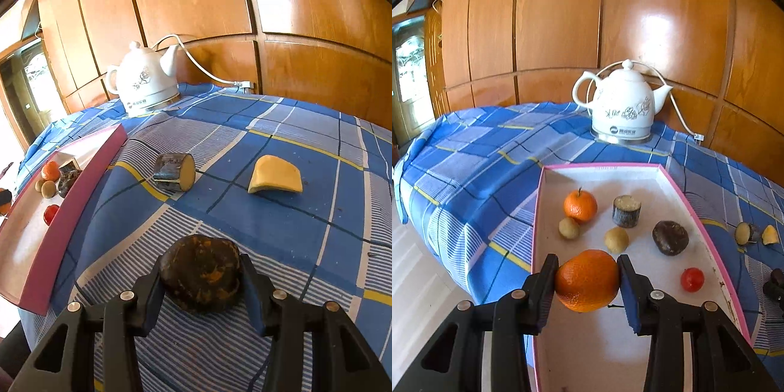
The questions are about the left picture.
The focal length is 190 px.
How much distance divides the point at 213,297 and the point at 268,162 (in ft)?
0.374

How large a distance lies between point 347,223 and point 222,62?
480 mm

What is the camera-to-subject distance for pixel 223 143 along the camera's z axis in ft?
0.756

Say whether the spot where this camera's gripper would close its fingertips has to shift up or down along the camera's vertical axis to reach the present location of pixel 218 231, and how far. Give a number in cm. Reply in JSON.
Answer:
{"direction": "up", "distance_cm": 2.0}

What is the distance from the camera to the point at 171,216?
15.6 centimetres

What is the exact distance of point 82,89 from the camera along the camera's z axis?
0.855m

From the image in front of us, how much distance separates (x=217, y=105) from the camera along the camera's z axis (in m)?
0.332

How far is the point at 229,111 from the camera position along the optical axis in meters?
0.307

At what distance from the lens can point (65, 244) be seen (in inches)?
5.66

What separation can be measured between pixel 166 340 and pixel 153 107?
438 mm

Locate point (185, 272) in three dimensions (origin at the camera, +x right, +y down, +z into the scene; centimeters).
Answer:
(-0.6, 4.1, 9.5)

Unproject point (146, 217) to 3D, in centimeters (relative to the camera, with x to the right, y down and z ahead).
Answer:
(-4.4, 1.8, 16.0)

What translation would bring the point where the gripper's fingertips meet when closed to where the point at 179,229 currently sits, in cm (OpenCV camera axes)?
(-1.9, -2.0, 1.8)

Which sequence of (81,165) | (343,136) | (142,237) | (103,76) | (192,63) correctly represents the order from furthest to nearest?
(103,76), (192,63), (81,165), (343,136), (142,237)

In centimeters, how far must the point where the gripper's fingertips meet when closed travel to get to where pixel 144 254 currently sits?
4.5

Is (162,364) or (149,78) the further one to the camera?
(149,78)

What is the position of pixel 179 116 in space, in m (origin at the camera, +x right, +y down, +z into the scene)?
(-0.030, -0.142, 0.312)

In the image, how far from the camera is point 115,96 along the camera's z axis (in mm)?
759

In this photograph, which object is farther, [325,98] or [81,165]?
[325,98]

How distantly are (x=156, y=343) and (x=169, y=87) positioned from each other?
1.537 ft

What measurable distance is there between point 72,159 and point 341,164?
1.222 ft

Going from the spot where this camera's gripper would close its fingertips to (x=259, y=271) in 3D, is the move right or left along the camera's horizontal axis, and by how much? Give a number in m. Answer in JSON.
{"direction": "right", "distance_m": 0.036}

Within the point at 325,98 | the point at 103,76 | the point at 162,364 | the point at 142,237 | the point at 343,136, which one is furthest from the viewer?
the point at 103,76

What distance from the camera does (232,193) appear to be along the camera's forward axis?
0.164 m

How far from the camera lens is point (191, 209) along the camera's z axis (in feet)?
0.519

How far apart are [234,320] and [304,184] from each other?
0.138m

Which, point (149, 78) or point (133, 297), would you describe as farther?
point (149, 78)
